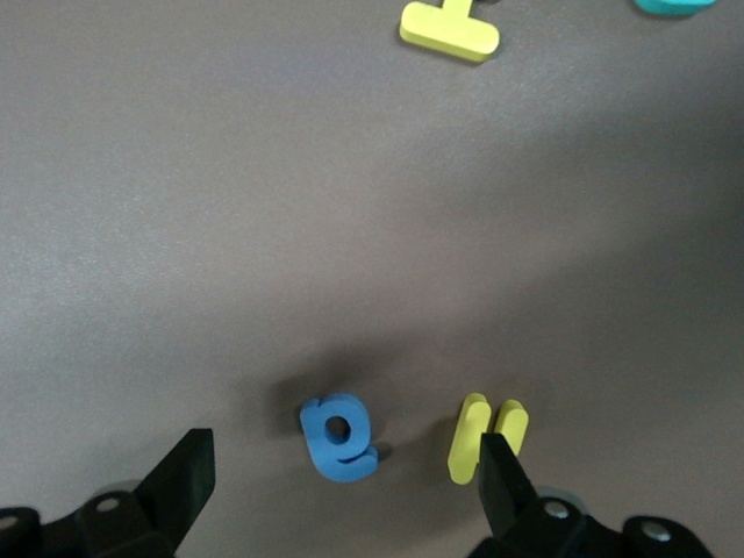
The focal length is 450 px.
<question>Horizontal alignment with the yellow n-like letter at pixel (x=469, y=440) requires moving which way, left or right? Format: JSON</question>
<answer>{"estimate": "right"}</answer>
